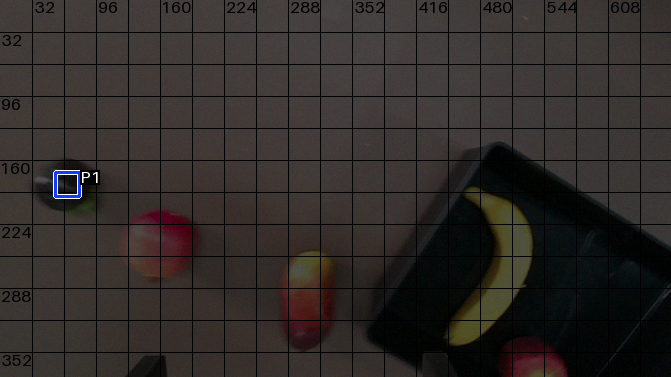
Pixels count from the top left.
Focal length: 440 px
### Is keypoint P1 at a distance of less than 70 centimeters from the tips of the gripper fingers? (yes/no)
Yes.

